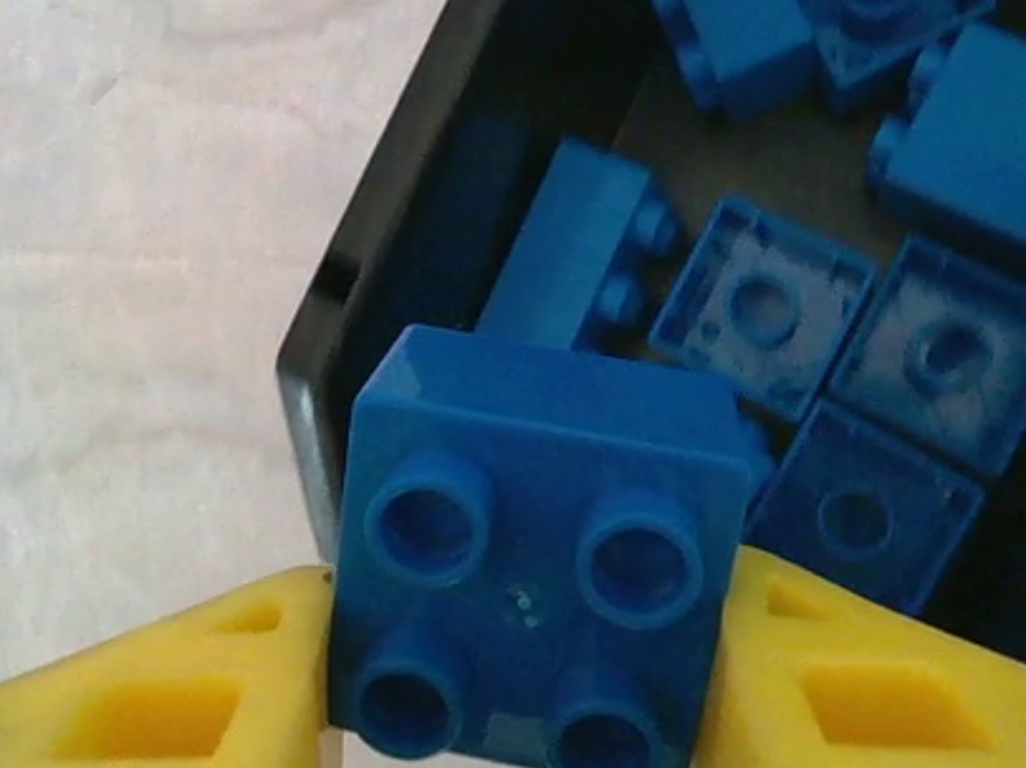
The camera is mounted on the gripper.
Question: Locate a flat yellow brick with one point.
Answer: not visible

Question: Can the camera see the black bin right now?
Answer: yes

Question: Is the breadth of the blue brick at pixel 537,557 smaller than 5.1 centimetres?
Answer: yes

